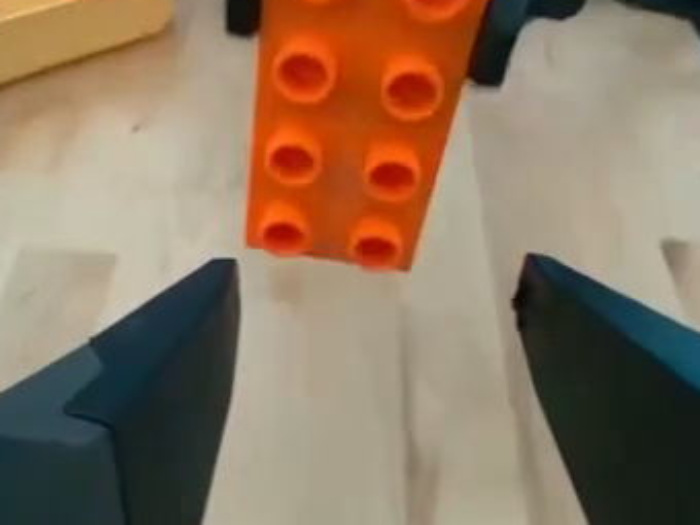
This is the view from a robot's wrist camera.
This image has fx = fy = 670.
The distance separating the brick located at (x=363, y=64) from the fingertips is 3.8 centimetres.
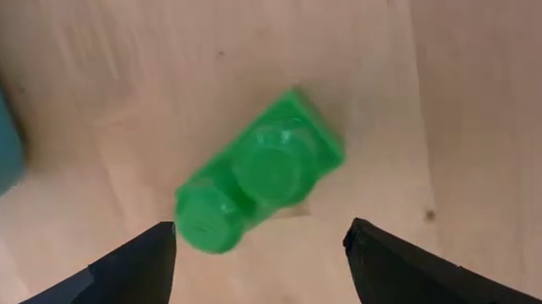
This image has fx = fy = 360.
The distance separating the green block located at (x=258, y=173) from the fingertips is 2.0 centimetres.
